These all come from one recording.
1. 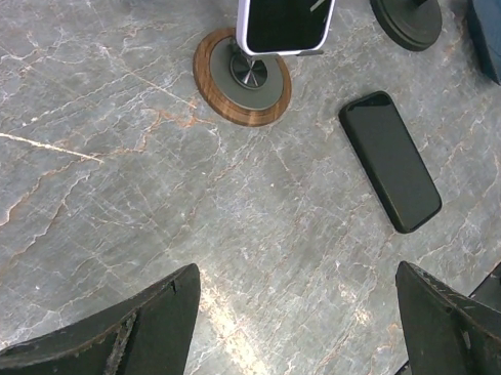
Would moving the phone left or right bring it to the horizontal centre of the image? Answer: left
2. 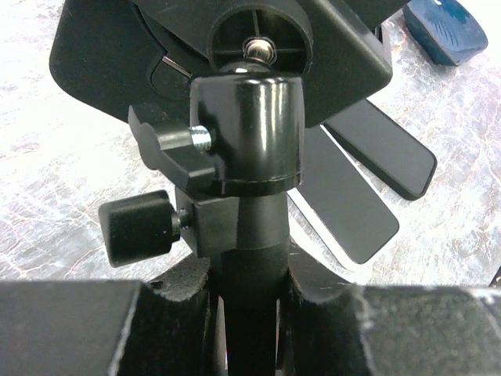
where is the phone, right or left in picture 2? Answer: right
